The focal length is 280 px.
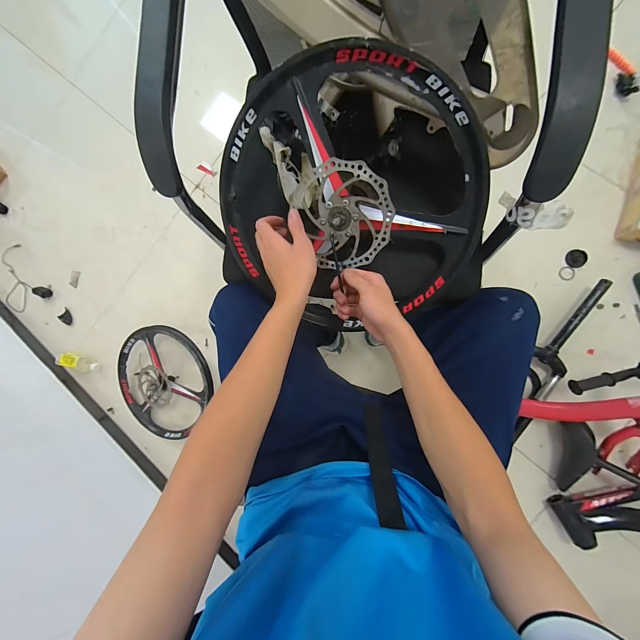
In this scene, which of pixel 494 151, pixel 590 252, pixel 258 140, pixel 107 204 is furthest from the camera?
pixel 107 204

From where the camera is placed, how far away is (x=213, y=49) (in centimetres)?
104.0

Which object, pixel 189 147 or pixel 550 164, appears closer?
pixel 550 164

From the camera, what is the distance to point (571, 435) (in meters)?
0.79

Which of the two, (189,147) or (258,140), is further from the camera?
(189,147)

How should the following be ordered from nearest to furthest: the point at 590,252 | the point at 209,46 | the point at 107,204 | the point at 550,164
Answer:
1. the point at 550,164
2. the point at 590,252
3. the point at 209,46
4. the point at 107,204

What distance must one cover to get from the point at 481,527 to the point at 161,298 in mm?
1166

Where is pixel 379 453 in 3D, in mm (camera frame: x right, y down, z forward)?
(90, 202, 424)

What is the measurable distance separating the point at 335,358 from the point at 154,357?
0.64m

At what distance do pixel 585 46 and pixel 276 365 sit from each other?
45.9cm

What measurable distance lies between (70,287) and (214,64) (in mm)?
1073

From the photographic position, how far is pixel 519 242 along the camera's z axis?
898mm

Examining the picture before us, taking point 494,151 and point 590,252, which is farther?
point 590,252

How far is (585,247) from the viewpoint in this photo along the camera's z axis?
0.84 m

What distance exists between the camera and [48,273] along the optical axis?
47.95 inches

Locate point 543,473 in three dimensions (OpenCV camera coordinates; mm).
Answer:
(685, 470, 855)

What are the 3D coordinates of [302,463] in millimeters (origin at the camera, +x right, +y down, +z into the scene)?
(-28, 234, 454)

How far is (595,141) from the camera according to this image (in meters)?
0.89

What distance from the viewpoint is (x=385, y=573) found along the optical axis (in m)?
0.27

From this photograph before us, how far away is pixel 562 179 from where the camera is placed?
313mm

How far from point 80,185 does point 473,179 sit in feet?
4.77

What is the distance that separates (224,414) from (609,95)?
136.3 centimetres

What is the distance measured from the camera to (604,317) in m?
0.83
